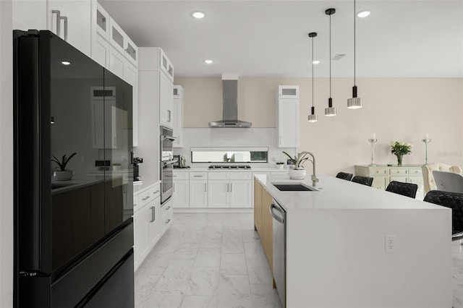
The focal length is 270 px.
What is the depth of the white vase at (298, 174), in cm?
336.7
